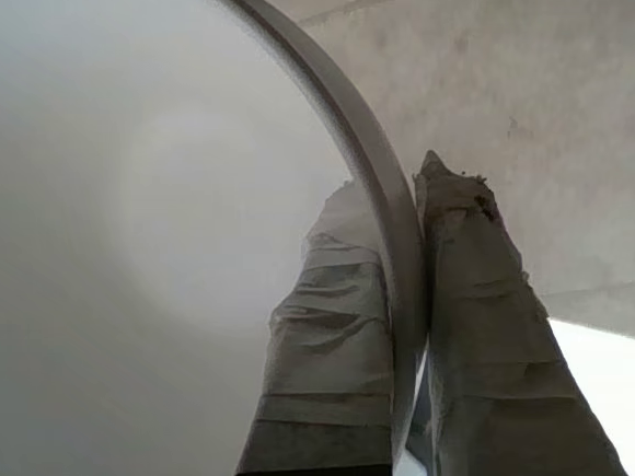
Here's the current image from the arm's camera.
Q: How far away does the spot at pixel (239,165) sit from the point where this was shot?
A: Approximately 15.4 cm.
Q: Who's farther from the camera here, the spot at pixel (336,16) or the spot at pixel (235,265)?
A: The spot at pixel (336,16).
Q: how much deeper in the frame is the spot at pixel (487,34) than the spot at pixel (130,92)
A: Approximately 48.4 cm.
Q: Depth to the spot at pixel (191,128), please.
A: Approximately 15.3 cm.
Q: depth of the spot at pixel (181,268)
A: Approximately 16.3 cm.
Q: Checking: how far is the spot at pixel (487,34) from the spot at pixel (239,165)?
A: Approximately 53.6 cm.
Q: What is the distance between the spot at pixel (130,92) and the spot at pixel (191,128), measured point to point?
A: Approximately 1.4 cm.
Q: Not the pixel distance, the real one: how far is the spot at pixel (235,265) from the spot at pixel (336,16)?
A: Approximately 57.1 cm.
